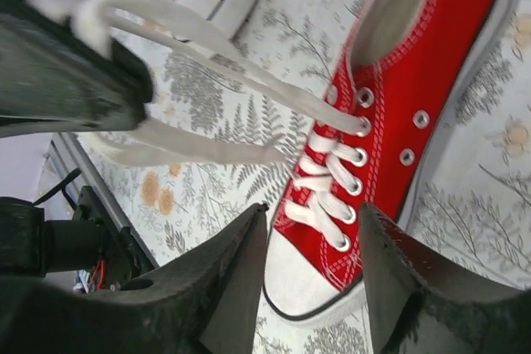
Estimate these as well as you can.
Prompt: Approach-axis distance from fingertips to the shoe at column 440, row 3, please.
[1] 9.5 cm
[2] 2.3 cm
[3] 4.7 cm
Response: [1]

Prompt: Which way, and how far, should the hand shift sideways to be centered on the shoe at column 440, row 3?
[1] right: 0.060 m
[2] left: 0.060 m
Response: [1]

